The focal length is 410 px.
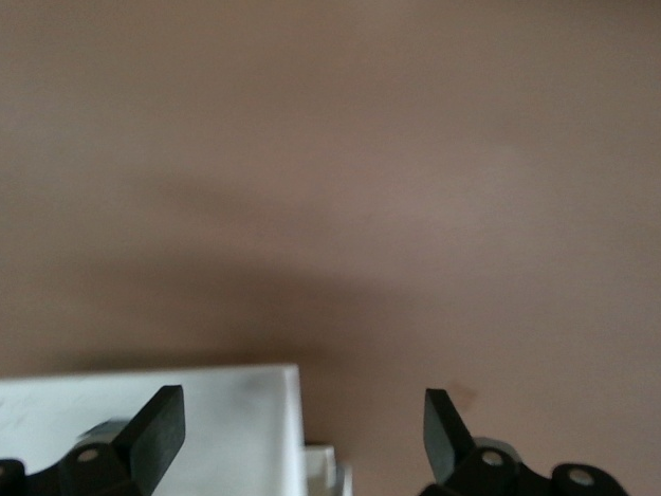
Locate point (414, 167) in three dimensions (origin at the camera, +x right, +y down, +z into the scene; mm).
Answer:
(83, -80, 407)

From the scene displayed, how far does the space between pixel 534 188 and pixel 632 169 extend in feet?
0.304

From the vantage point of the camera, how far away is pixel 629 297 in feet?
1.269

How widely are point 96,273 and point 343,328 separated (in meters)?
0.273

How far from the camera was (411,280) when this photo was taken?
409mm

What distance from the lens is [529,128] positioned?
394mm

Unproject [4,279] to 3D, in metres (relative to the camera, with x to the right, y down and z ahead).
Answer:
(-0.363, 0.035, 0.455)

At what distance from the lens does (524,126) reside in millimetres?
395

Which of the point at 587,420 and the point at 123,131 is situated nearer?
the point at 587,420

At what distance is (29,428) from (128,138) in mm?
287

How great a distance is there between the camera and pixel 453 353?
0.406 metres

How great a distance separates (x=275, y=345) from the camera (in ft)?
1.393

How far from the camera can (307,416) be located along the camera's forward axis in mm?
423

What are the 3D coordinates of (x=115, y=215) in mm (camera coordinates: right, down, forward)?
(-231, -35, 440)

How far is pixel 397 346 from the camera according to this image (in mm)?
412

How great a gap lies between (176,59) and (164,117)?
63mm

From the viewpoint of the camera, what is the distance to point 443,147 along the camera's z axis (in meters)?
0.403

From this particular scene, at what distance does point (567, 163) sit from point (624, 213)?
72 millimetres

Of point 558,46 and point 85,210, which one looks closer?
point 558,46

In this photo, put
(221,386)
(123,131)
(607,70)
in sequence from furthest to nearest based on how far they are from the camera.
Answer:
(123,131)
(607,70)
(221,386)

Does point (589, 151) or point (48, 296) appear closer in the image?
point (589, 151)

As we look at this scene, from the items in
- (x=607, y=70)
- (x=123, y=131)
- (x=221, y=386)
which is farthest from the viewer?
(x=123, y=131)

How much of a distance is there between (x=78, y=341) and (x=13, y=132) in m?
0.242
